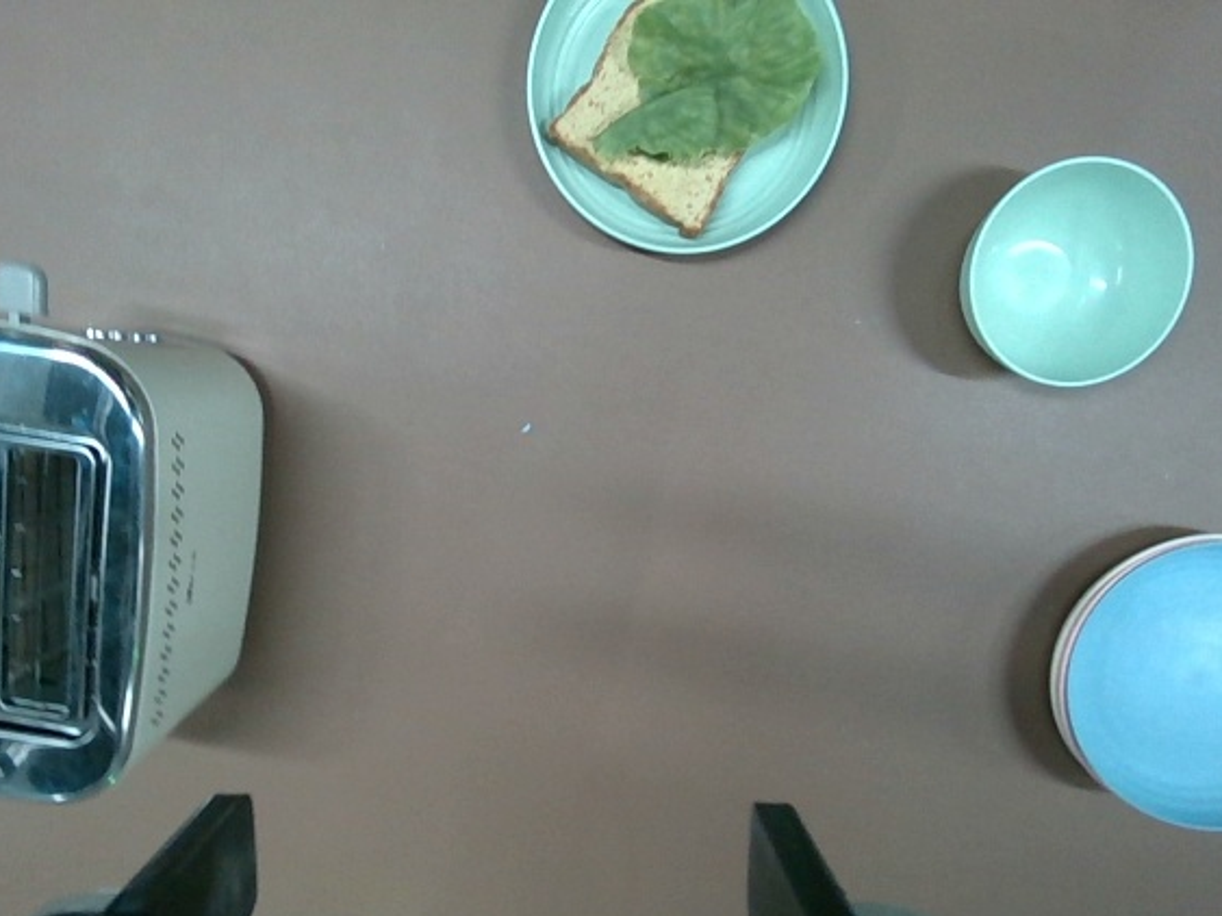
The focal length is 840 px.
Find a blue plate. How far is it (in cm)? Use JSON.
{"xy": [1153, 650], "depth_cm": 58.8}
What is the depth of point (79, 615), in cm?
43.3
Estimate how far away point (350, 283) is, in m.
0.57
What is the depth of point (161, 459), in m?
0.43
